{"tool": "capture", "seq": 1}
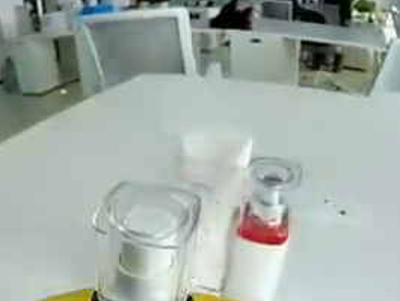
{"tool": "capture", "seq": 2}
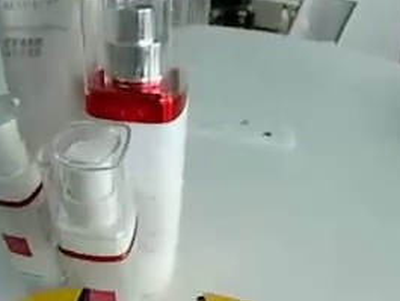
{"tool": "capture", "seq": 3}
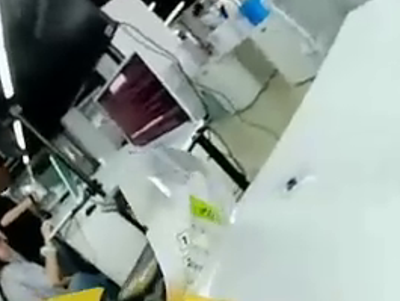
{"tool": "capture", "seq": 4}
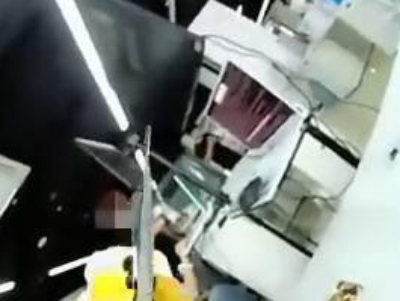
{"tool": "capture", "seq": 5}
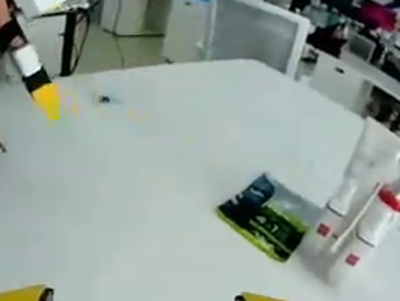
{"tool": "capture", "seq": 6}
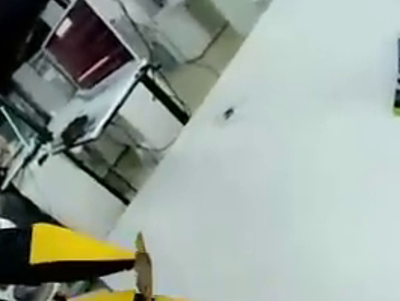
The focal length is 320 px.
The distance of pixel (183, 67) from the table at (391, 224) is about 4018mm.
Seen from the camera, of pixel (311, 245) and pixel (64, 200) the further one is pixel (64, 200).
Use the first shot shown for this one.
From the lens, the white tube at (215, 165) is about 223mm away.
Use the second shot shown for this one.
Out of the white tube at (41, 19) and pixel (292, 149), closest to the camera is the white tube at (41, 19).
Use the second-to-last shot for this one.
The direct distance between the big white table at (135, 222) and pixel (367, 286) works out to 328mm.
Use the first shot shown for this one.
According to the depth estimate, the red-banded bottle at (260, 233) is 213mm from the camera.
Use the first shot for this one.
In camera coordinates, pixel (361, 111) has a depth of 770mm.
